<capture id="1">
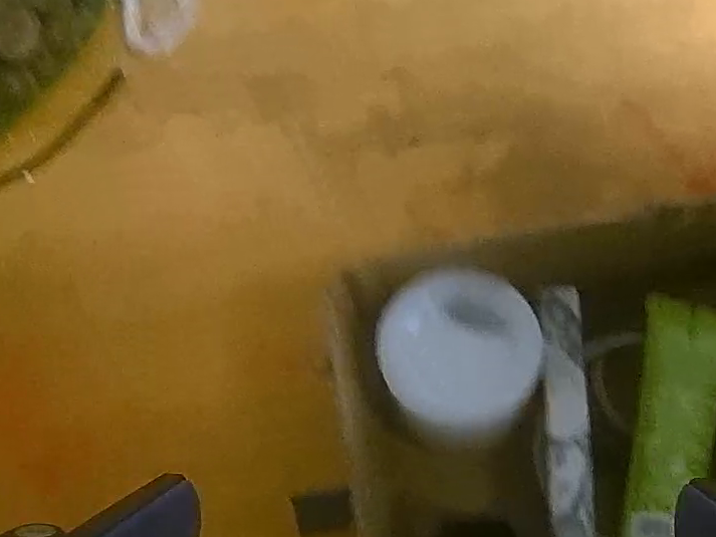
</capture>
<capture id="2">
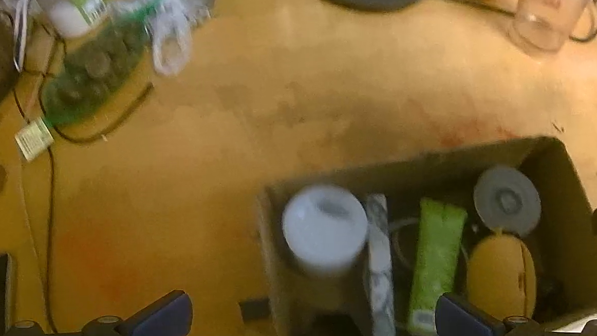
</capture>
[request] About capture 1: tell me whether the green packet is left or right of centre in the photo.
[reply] right
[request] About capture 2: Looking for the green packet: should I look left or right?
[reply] right
